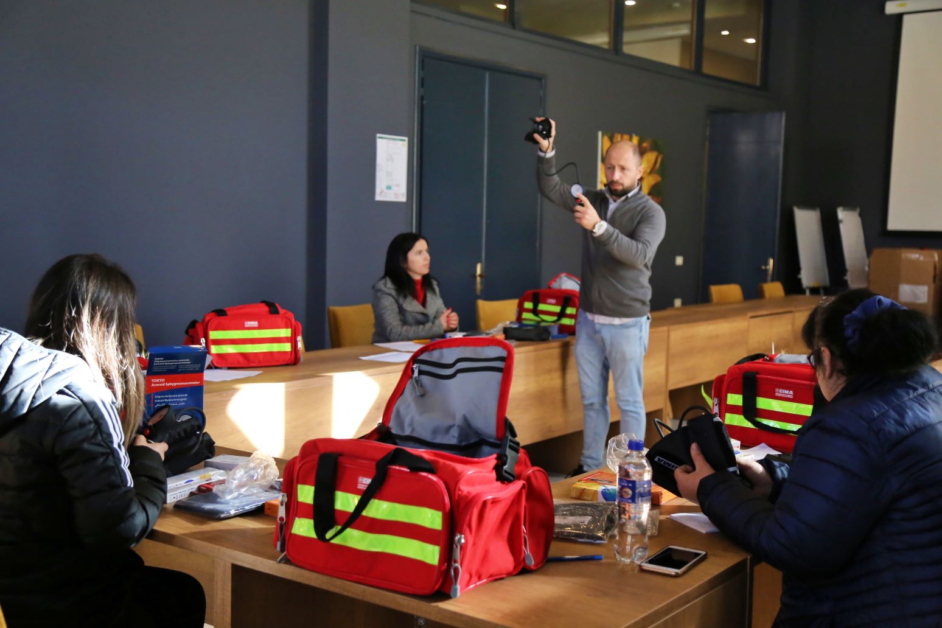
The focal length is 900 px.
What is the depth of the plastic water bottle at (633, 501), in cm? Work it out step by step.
Edge pixels: (635, 439), (631, 563)
Physical size parallel to the image plane ≈ 26.0 cm
Apparent size = √((635 - 631)² + (563 - 439)²) = 124 px
Depth = focal length · physical size / apparent size = 900 · 26.0 / 124 = 188.7 cm
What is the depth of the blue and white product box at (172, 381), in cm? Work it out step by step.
Edge pixels: (175, 346), (175, 412)
Physical size parallel to the image plane ≈ 19.4 cm
Apparent size = 412 - 346 = 66 px
Depth = focal length · physical size / apparent size = 900 · 19.4 / 66 = 264.5 cm
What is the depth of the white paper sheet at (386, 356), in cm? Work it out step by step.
Edge pixels: (360, 357), (410, 357)
Physical size parallel to the image plane ≈ 22.9 cm
Apparent size = 410 - 360 = 50 px
Depth = focal length · physical size / apparent size = 900 · 22.9 / 50 = 412.2 cm
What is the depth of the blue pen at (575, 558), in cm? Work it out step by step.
Edge pixels: (546, 559), (603, 557)
Physical size parallel to the image plane ≈ 11.3 cm
Apparent size = √((603 - 546)² + (559 - 557)²) = 57 px
Depth = focal length · physical size / apparent size = 900 · 11.3 / 57 = 178.4 cm
